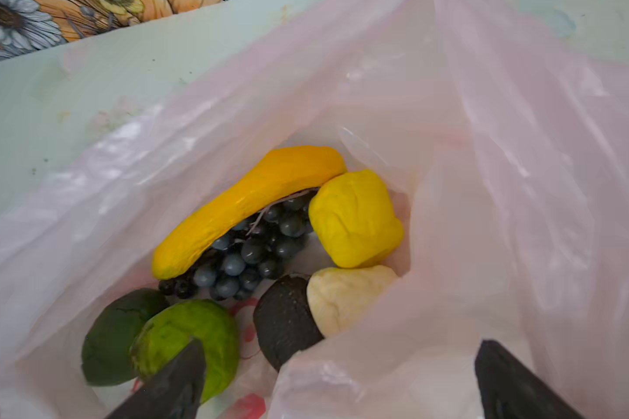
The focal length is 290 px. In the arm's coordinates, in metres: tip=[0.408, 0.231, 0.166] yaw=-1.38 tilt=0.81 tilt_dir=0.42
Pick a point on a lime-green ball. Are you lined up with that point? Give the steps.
Lime-green ball: pixel (199, 319)
Spot straight below the gripper: (388, 316)
Error right in the picture ≈ -0.142 m
Error up in the picture ≈ -0.003 m
Picture right, in the arm's axes = (cos(yaw), sin(yaw)) = (cos(-1.38), sin(-1.38)) = (0.190, -0.982)
Picture up, in the arm's axes = (-sin(yaw), cos(yaw)) = (0.982, 0.190)
Move = error right × picture right + error up × picture up = -0.142 × (0.190, -0.982) + (-0.003) × (0.982, 0.190) = (-0.030, 0.139) m
Target = tip + move = (0.408, 0.231) + (-0.030, 0.139) = (0.378, 0.370) m
Length of the move = √((-0.030)² + 0.139²) = 0.142 m
Lined up (within 0.02 m)? 0.142 ≥ 0.02, so no
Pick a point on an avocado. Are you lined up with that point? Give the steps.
Avocado: pixel (118, 325)
Spot straight below the gripper: (388, 316)
Error right in the picture ≈ -0.219 m
Error up in the picture ≈ -0.009 m
Picture right, in the arm's axes = (cos(yaw), sin(yaw)) = (cos(-1.38), sin(-1.38)) = (0.190, -0.982)
Picture up, in the arm's axes = (-sin(yaw), cos(yaw)) = (0.982, 0.190)
Move = error right × picture right + error up × picture up = -0.219 × (0.190, -0.982) + (-0.009) × (0.982, 0.190) = (-0.050, 0.213) m
Target = tip + move = (0.408, 0.231) + (-0.050, 0.213) = (0.358, 0.444) m
Length of the move = √((-0.050)² + 0.213²) = 0.219 m
Lined up (within 0.02 m)? 0.219 ≥ 0.02, so no
